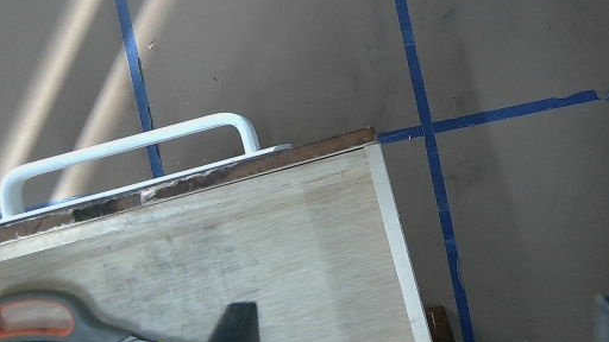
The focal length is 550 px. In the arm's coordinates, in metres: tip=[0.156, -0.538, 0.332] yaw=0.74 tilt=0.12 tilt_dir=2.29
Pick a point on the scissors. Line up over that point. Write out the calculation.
Scissors: at (61, 339)
Where the gripper would land: (398, 182)
Offset right in the image ~ -0.230 m
Offset up in the image ~ -0.087 m
Image right, in the arm's axes = (cos(yaw), sin(yaw)) = (cos(0.74), sin(0.74)) = (0.738, 0.674)
Image up, in the arm's axes = (-sin(yaw), cos(yaw)) = (-0.674, 0.738)
Move = offset right * image right + offset up * image up = -0.230 * (0.738, 0.674) + (-0.087) * (-0.674, 0.738) = (-0.111, -0.219) m
New position = tip + move = (0.156, -0.538) + (-0.111, -0.219) = (0.045, -0.757) m
Distance to move = sqrt((-0.111)**2 + (-0.219)**2) = 0.246 m
Lined up before moving (within 0.02 m)? 0.246 >= 0.02, so no
